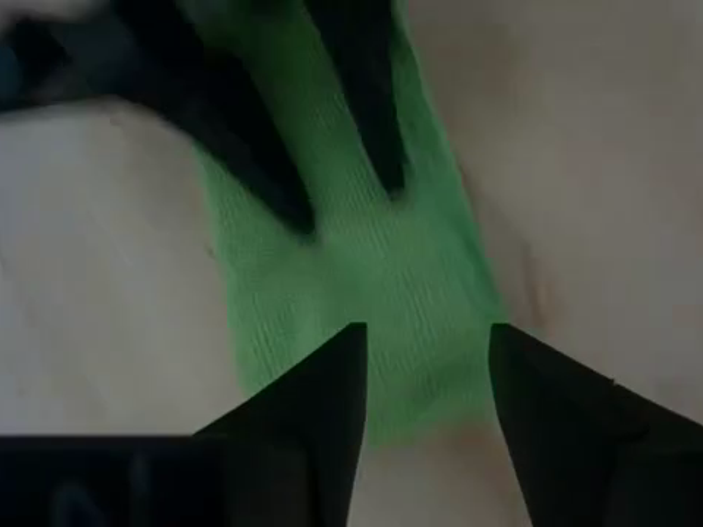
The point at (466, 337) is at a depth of 6 inches.
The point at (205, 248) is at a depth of 7 inches.
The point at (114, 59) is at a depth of 5 inches.
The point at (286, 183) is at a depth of 7 inches.
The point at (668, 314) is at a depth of 5 inches.
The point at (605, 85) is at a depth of 6 inches.
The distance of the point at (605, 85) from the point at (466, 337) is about 4 inches.
